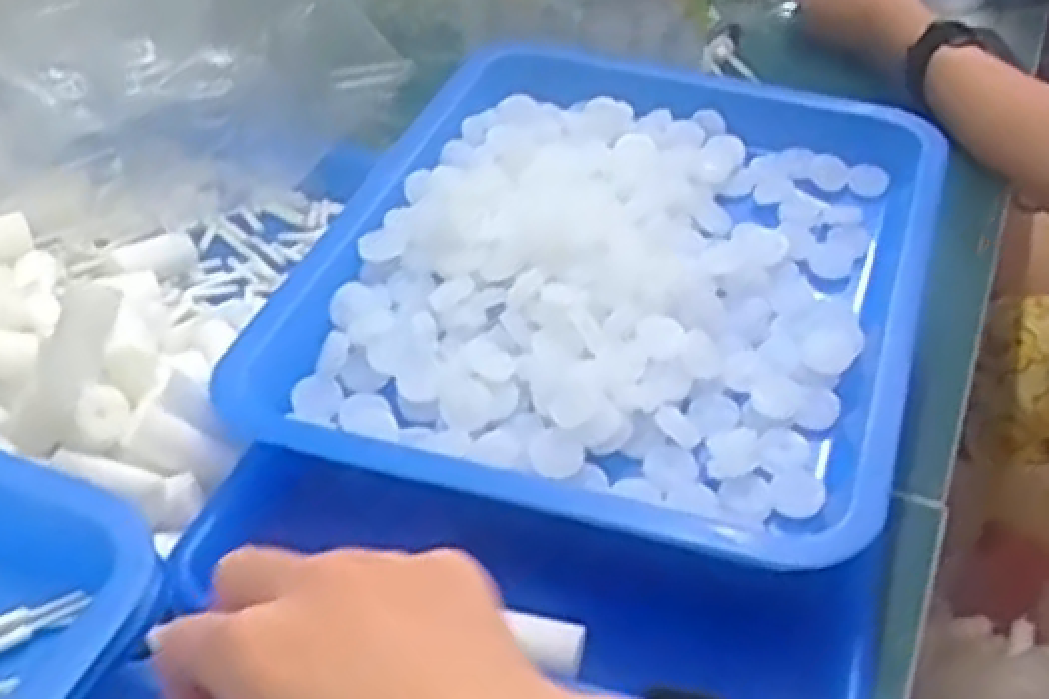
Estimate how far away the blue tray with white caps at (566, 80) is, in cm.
58.2
